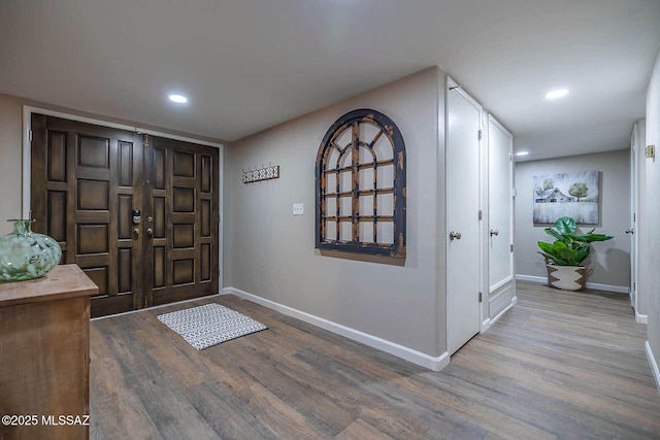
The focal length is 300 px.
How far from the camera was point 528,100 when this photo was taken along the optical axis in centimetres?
275

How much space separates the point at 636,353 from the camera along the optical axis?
7.97 ft

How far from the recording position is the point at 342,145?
2.79 metres

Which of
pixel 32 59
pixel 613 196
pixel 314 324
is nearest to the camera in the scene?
pixel 32 59

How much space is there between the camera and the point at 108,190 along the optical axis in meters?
3.27

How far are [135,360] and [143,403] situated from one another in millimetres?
654

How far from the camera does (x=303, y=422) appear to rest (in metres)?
1.60

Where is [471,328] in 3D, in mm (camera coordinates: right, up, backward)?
(1294, -988, -2697)

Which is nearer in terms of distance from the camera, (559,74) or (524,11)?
(524,11)

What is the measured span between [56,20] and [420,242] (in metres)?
2.64

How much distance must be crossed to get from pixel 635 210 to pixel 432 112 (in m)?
3.21

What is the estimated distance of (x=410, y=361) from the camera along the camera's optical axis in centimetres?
227

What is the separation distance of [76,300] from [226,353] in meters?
1.59

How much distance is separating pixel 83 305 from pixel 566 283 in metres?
5.84

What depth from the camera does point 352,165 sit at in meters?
2.67

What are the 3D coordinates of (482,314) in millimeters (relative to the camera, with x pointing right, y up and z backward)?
(1487, -928, -2891)

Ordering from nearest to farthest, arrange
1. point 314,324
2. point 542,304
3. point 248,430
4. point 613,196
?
point 248,430 → point 314,324 → point 542,304 → point 613,196

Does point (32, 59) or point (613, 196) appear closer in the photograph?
point (32, 59)

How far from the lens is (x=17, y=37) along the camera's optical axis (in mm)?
1812

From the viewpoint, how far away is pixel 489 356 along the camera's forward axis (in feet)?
7.87

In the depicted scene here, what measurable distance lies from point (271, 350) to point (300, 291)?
0.86 meters

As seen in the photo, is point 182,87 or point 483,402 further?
point 182,87

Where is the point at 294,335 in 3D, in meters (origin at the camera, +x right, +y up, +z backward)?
(-0.34, -1.09, -2.79)
